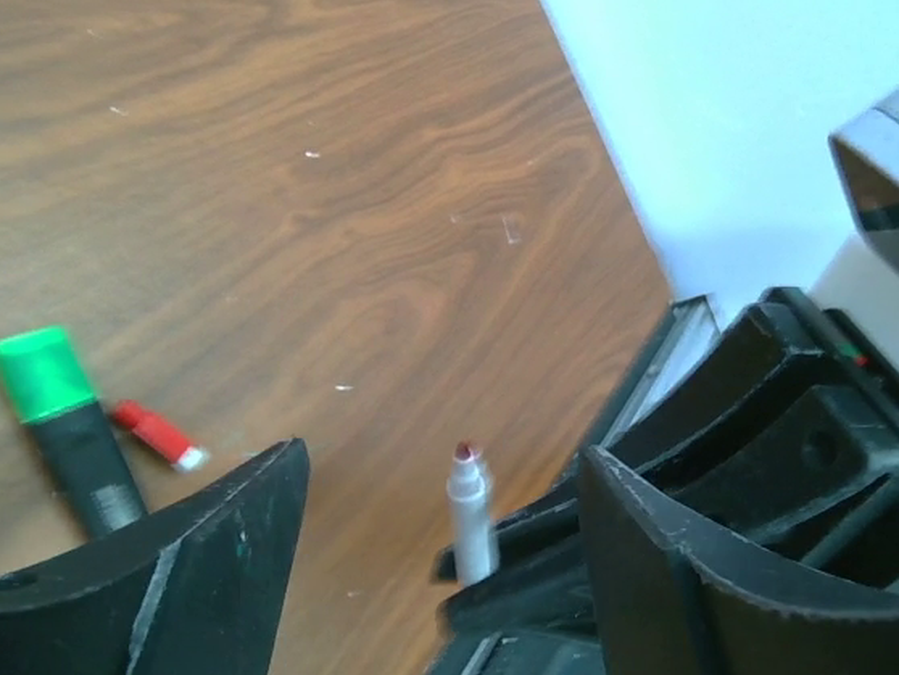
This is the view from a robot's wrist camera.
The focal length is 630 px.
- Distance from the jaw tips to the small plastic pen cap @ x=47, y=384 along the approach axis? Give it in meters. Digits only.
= 0.070
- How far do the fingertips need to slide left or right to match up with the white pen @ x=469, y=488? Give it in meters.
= right 0.007
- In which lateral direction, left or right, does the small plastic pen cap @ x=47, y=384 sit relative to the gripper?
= left
